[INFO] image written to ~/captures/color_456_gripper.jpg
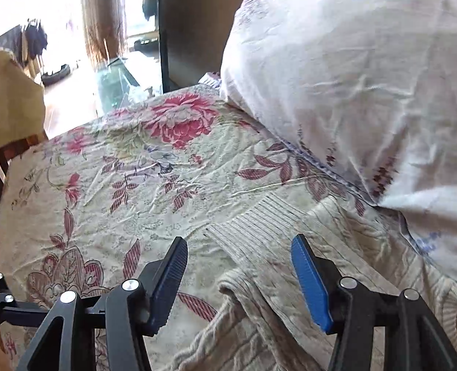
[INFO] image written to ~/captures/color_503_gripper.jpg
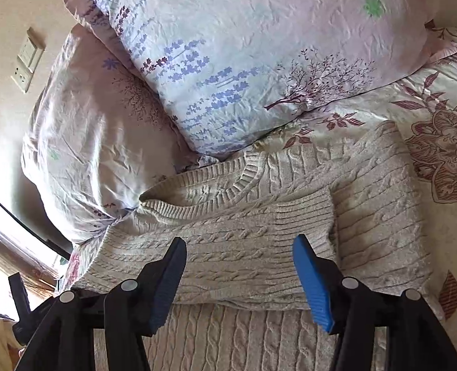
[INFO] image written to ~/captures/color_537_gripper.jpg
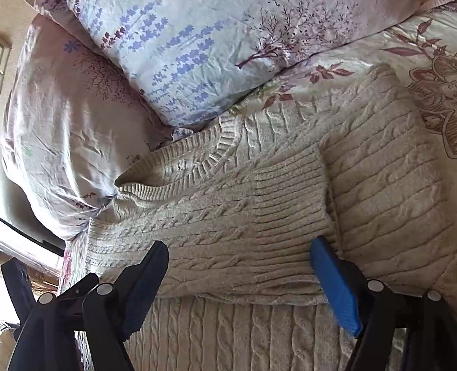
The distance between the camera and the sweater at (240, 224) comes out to 14.6 centimetres.
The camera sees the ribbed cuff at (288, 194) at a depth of 13.0 centimetres.
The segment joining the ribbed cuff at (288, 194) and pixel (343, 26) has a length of 17.4 centimetres.
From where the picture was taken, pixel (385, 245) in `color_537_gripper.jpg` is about 8.2 centimetres away.
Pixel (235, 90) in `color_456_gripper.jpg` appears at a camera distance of 28.6 centimetres.
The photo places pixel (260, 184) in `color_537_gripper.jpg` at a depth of 15.0 centimetres.
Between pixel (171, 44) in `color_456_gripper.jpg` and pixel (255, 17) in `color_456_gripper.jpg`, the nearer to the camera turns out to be pixel (255, 17) in `color_456_gripper.jpg`.
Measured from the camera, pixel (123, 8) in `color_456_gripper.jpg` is 143.8 centimetres away.
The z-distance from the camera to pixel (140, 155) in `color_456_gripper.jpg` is 26.3 centimetres.
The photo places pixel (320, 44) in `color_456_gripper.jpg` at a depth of 15.7 centimetres.
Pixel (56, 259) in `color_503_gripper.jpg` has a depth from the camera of 204.6 centimetres.
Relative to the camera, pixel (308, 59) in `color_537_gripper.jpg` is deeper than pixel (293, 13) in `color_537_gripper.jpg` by 6.0 centimetres.
